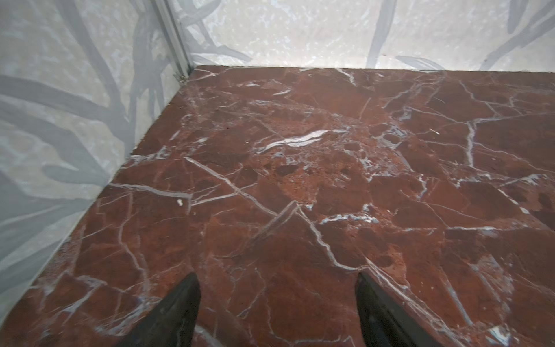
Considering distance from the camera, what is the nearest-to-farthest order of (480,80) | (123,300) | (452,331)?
1. (452,331)
2. (123,300)
3. (480,80)

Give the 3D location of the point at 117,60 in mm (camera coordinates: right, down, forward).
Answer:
(-241, -159, 294)

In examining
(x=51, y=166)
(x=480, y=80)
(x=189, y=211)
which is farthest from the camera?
(x=480, y=80)

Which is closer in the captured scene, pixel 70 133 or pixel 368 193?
pixel 368 193

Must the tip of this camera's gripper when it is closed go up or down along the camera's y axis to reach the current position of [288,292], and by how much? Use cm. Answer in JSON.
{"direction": "down", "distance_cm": 3.9}

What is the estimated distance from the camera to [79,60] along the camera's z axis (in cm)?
24.7

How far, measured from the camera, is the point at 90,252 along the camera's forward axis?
0.602 ft

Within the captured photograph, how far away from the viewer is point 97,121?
0.273 meters

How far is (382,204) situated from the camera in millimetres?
198

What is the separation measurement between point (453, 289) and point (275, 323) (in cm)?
14.1

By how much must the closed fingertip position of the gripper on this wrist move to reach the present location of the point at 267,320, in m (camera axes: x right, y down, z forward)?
(-0.006, 0.053, 0.053)

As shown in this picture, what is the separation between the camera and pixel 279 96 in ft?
1.046

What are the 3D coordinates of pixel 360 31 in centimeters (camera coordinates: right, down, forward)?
(15.3, -24.0, 35.3)

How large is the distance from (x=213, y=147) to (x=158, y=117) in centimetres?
11.9

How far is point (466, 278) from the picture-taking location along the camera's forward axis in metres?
0.157

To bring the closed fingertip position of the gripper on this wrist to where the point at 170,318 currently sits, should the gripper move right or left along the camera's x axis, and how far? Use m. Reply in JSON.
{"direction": "left", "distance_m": 0.038}

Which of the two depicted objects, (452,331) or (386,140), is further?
(386,140)

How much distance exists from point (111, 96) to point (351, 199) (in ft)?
1.184

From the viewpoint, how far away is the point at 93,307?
0.157m

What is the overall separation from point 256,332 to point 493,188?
0.267m

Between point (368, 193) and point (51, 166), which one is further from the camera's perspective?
point (51, 166)

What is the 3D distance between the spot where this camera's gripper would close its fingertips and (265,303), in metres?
0.075

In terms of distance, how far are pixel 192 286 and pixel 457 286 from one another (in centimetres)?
19.6

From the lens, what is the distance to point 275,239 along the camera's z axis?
183 millimetres

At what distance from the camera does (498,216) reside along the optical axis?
7.29 inches

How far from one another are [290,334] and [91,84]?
0.363 metres

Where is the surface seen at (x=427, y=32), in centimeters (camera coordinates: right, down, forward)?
(26.5, -22.9, 34.1)
